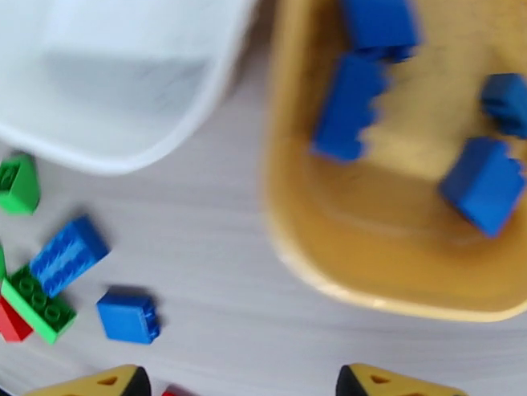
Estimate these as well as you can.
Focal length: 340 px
Is a 2.7 in forward movement of the gripper going to overshoot the shallow yellow plastic tub at (x=366, y=230) with the fingertips? True or false? Answer: false
Imagine someone sliding the small blue brick at (x=129, y=318) over to the shallow yellow plastic tub at (x=366, y=230). Right or left, in the image? Answer: right
Along the camera's axes, how far is it from the small blue brick at (x=129, y=318) to the shallow white plastic tub at (x=98, y=67) in each of left/right, up/down and forward/back? Give it in inches. Answer: 0.5 left, 6.3 up, 1.3 back
Would a robot that picked up the blue lego at (x=486, y=185) and carried it to the small blue brick at (x=129, y=318) need to move it farther from the camera or closer to the camera? Answer: farther
Answer right or left: where is the blue lego at (x=486, y=185) relative to the shallow yellow plastic tub at (x=366, y=230) in the photo? Answer: right
To get to the blue lego at (x=486, y=185), what vertical direction in the photo does the small blue brick at (x=129, y=318) need to move in? Answer: up
Considering only the image's vertical axis, to reach the shallow yellow plastic tub at (x=366, y=230), which way does the shallow white plastic tub at (x=98, y=67) need to move? Answer: down
